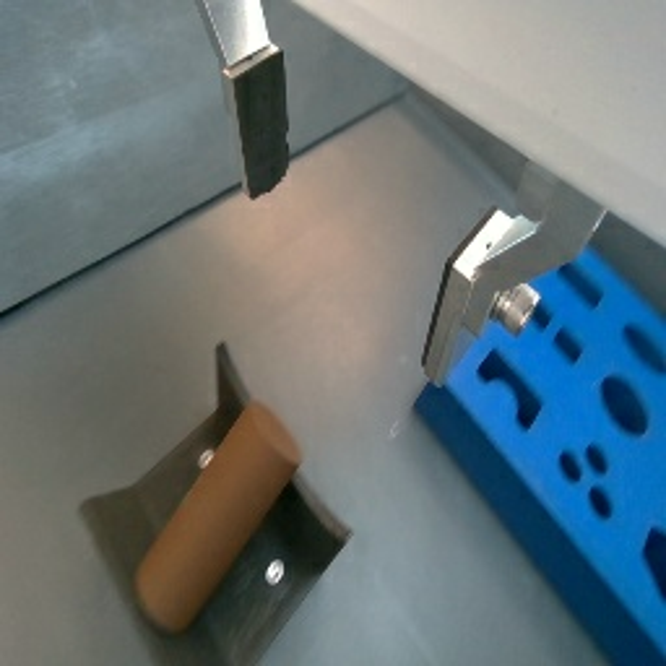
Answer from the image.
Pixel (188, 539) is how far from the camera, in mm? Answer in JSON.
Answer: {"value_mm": 220}
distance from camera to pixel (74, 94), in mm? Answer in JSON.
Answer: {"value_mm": 330}
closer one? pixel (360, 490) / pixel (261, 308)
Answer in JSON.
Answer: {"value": "pixel (360, 490)"}
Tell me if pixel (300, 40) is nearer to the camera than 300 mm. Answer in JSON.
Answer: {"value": false}
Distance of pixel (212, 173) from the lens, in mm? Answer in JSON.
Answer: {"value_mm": 405}
